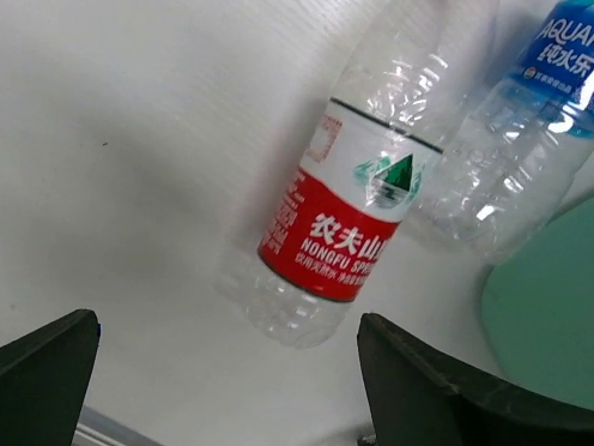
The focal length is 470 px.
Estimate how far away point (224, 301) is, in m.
0.31
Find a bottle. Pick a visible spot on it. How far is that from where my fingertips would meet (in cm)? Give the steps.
Where the fingertips would meet: pixel (225, 321), depth ≈ 14.9 cm
Bottle: pixel (396, 108), depth ≈ 21.4 cm
Forward = object depth − fingertip depth = 21.4 − 14.9 = 6.5 cm
Right of the fingertips ≈ 7.6 cm
Down from the fingertips ≈ -9.0 cm
Distance = √(forward² + right² + down²) = √(6.5² + 7.6² + (-9.0)²) = 13.5 cm
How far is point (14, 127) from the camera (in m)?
0.26
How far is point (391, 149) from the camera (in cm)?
21.4
